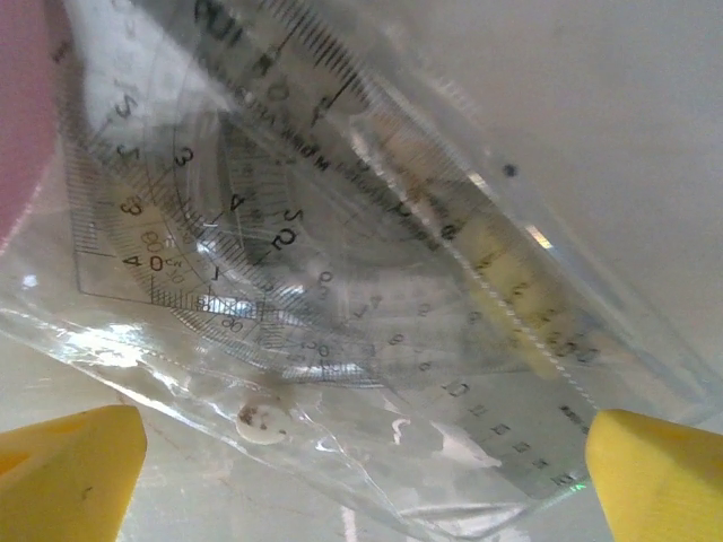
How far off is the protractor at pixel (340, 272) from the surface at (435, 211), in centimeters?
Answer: 2.1 cm
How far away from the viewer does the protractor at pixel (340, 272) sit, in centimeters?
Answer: 8.4 cm
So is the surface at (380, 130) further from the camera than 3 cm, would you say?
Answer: yep
